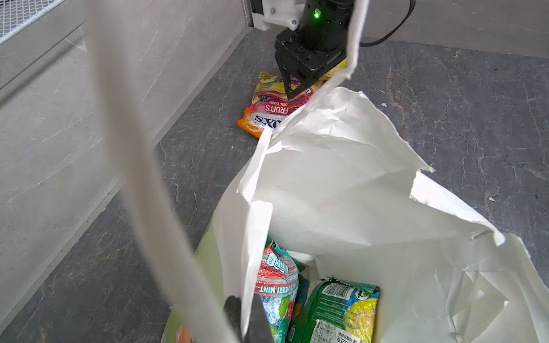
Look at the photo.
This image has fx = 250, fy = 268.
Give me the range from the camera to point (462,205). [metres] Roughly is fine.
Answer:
about 0.17 m
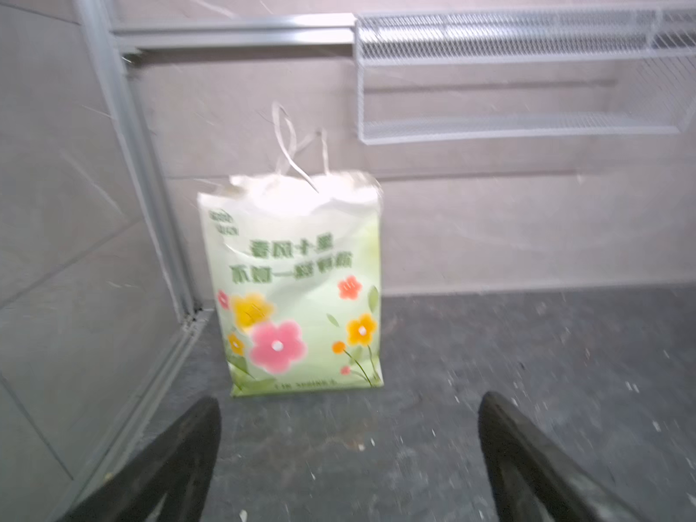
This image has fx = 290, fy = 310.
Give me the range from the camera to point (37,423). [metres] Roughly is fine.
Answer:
about 0.33 m
